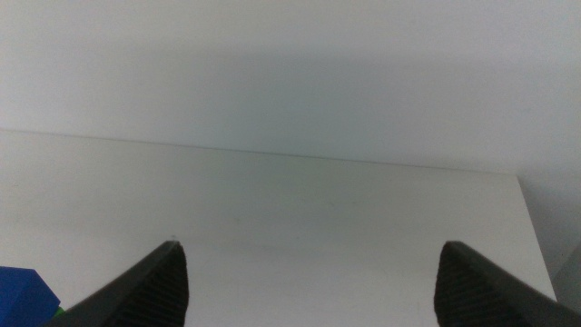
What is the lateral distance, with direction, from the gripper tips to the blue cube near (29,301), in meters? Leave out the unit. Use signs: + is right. -0.208
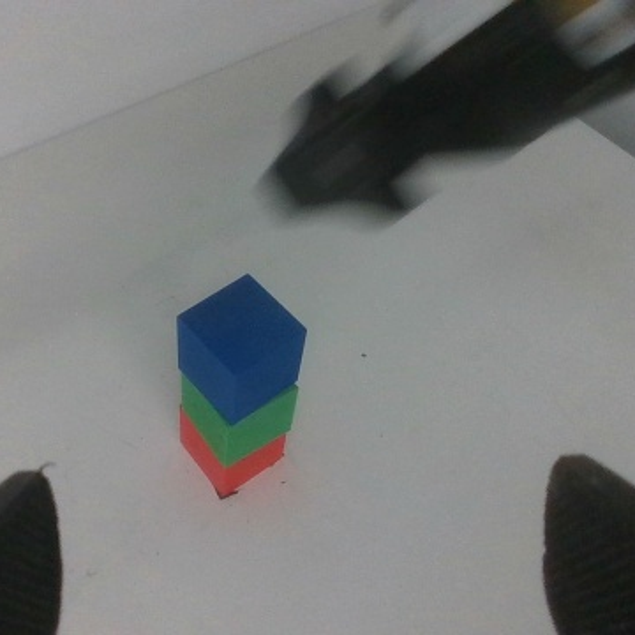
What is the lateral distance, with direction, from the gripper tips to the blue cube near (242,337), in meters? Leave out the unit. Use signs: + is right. -0.021
